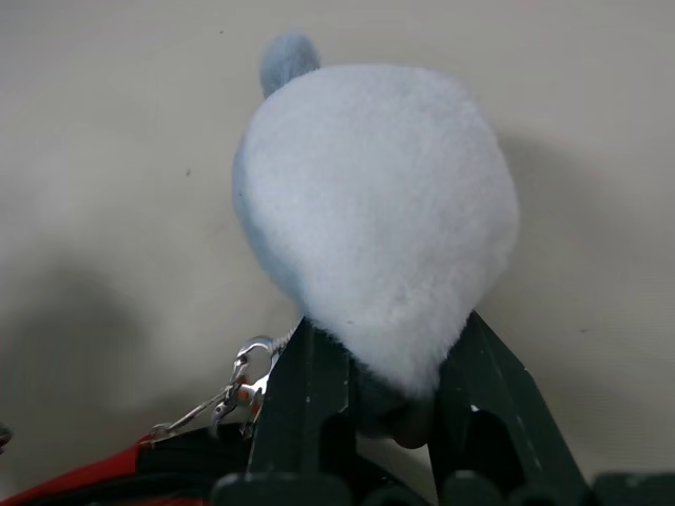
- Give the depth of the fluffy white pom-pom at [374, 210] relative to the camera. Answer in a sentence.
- The scene depth at the fluffy white pom-pom at [374, 210] is 6.4 centimetres.
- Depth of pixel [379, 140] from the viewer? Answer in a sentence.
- From where the picture was taken, pixel [379, 140] is about 6.9 centimetres away.
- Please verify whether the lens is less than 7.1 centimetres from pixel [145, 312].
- no
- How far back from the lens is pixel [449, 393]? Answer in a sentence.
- From where the picture was taken, pixel [449, 393] is about 6.0 centimetres away.
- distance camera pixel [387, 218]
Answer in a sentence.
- From where the picture was taken, pixel [387, 218] is about 6.4 centimetres away.
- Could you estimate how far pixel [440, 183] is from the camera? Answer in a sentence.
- Pixel [440, 183] is at a depth of 6.6 centimetres.
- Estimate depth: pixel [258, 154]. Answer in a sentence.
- Seen from the camera, pixel [258, 154] lies at a depth of 7.4 centimetres.
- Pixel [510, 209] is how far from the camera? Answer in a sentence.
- The scene depth at pixel [510, 209] is 7.3 centimetres.
